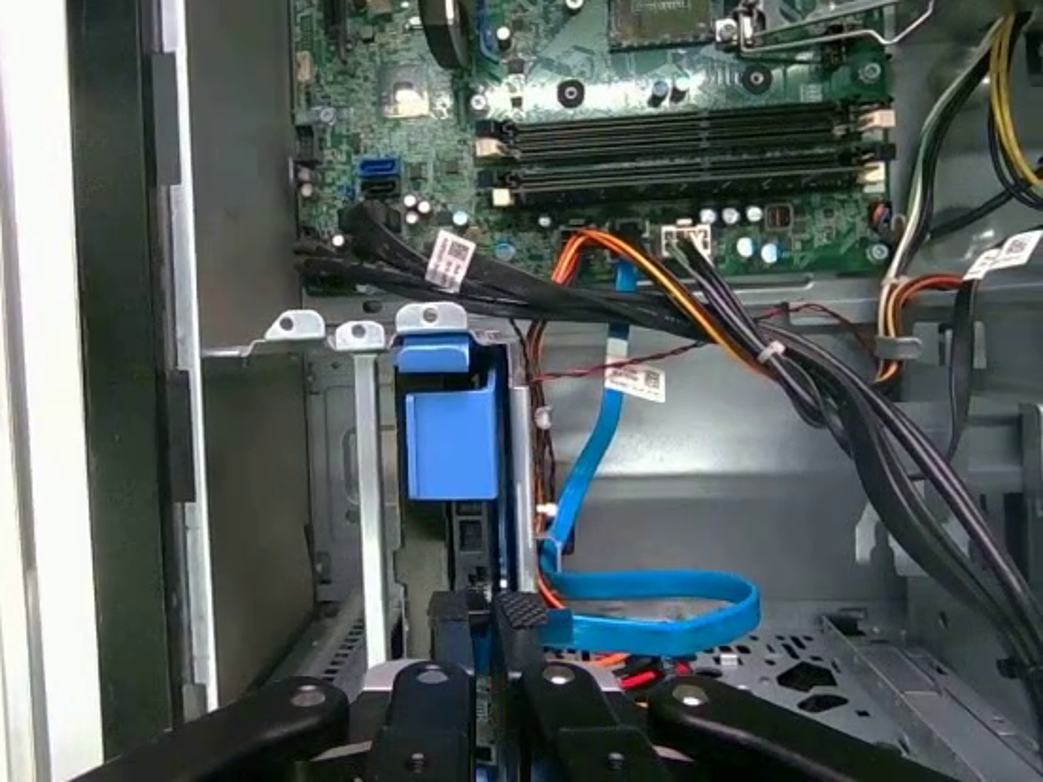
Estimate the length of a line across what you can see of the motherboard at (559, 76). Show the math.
True size ≈ 24.6 cm
Opposite edges: (293, 76), (887, 76)
Apparent size = 887 − 293 = 594 px
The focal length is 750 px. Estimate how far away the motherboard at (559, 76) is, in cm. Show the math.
Depth = focal length × true size / apparent size = 750 × 24.6 / 594 = 31.1 cm
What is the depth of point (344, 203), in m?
0.328
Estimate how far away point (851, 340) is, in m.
0.308
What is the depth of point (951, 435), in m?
0.234
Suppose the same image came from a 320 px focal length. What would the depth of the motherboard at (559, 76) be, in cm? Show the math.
Depth = focal length × true size / apparent size = 320 × 24.6 / 594 = 13.3 cm
